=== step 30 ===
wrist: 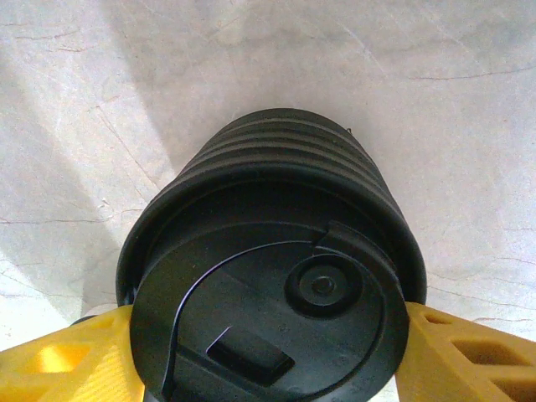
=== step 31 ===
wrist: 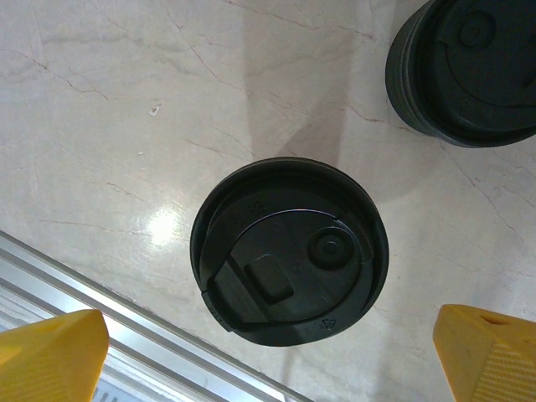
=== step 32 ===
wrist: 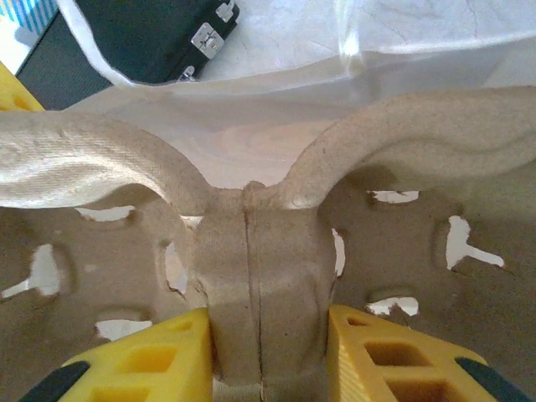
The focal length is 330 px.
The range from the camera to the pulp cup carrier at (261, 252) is 7.8 cm.
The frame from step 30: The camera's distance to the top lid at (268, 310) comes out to 8.0 cm.
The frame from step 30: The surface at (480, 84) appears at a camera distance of 12.9 cm.
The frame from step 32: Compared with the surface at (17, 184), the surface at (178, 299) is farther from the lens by 3.8 cm.
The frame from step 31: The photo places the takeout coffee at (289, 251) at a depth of 13.1 cm.
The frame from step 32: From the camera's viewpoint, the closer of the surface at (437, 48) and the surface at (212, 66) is the surface at (437, 48).
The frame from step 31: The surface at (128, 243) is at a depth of 27.9 cm.
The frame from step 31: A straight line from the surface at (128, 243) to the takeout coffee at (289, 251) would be 19.4 cm long.
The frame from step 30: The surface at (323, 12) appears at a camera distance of 12.5 cm.
